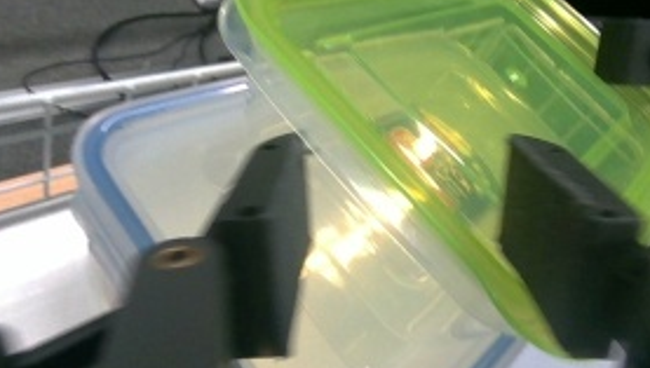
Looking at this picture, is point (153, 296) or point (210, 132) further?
point (210, 132)

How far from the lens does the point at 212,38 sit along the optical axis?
1624 millimetres

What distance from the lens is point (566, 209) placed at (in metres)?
0.085

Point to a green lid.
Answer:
(451, 83)

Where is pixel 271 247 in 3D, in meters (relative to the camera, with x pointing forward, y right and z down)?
(0.084, -0.009, 0.010)

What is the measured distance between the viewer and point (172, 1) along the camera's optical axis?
5.459ft

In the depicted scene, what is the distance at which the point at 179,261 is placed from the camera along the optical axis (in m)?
0.075

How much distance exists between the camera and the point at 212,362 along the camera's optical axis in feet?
0.190

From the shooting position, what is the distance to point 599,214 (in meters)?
0.079

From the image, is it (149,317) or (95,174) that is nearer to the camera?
(149,317)

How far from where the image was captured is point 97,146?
0.138 m

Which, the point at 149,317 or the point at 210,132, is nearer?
the point at 149,317

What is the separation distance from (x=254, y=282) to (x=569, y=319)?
2.13 inches

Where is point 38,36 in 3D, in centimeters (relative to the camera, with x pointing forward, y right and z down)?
(135.7, -71.9, -37.4)

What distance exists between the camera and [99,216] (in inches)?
5.16

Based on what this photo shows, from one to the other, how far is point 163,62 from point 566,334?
4.982ft

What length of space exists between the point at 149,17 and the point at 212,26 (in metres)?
0.189
